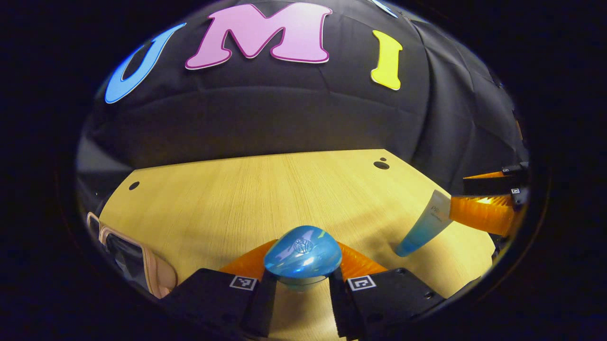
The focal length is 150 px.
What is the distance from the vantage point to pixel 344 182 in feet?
1.184

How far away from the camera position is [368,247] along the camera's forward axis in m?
0.204

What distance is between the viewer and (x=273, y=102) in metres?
0.336

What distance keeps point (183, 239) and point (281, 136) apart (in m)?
0.368

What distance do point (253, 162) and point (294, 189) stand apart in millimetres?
171

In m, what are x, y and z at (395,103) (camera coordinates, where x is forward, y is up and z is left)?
(0.397, 0.268, -0.317)

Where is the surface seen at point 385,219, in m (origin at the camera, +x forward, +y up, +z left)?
(0.259, -0.105, -0.165)

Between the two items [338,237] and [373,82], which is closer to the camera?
[338,237]

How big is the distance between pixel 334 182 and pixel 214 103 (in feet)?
1.247

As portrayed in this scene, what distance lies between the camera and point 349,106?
38.2 cm

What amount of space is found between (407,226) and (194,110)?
1.944ft

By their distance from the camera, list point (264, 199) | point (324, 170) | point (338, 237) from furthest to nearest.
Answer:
point (324, 170) → point (264, 199) → point (338, 237)

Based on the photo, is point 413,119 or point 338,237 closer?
point 338,237

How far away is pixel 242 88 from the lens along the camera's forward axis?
292 millimetres

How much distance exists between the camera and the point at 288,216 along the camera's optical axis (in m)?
0.263

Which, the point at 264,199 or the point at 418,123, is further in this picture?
the point at 418,123

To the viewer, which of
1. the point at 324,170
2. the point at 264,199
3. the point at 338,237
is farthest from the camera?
the point at 324,170

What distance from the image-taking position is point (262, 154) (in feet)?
1.428

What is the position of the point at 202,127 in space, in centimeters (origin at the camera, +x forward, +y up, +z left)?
(32.9, 14.1, 27.0)

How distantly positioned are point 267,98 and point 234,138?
0.151 metres

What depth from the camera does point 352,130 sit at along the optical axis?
43.9 cm

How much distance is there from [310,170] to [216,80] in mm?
368

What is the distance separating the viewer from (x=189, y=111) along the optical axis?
0.955 ft
